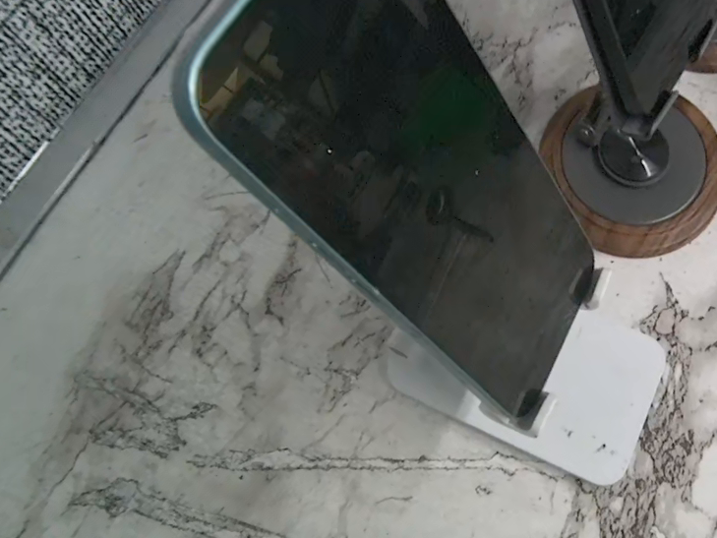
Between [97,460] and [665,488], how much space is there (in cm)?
23.5

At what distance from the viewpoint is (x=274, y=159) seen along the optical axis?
6.29 inches

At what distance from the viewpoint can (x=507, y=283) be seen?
211 millimetres

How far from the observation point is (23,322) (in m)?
0.35

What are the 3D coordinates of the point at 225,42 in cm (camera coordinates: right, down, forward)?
(-2.3, -4.2, 15.1)

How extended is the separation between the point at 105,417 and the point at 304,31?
8.41 inches

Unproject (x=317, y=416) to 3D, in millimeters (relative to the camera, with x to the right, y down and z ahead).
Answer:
(-15, 60, 298)

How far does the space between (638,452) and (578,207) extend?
0.363 feet

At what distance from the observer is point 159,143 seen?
375 millimetres

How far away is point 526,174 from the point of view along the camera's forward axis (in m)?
0.21

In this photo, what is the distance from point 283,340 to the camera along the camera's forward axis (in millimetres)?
316

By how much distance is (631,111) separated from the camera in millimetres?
239

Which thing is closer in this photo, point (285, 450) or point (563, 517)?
point (563, 517)

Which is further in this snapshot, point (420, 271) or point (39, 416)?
point (39, 416)

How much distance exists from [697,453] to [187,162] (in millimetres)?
274

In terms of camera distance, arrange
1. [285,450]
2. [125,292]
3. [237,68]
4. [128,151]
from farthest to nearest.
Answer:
[128,151], [125,292], [285,450], [237,68]

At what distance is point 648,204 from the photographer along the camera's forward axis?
289 mm

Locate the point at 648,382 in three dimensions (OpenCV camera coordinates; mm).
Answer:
(123, 45, 260)

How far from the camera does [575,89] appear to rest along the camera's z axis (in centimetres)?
33.6

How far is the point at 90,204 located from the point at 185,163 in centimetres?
4.5

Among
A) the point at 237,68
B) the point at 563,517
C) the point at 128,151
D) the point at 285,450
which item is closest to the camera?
the point at 237,68

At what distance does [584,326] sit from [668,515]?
0.275ft
